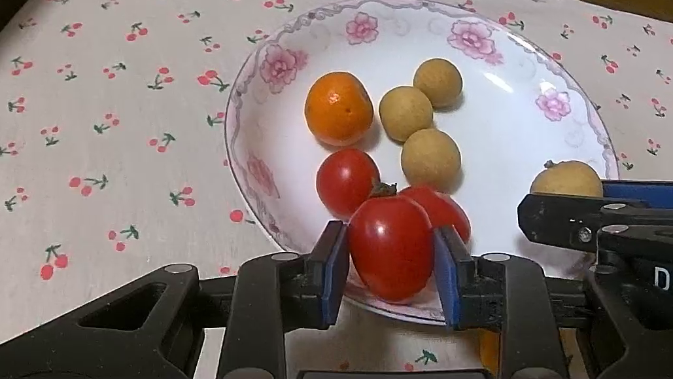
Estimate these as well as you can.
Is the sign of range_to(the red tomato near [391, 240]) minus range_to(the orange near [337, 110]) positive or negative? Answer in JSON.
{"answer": "negative"}
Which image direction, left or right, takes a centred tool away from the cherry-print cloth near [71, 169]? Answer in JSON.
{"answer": "right"}
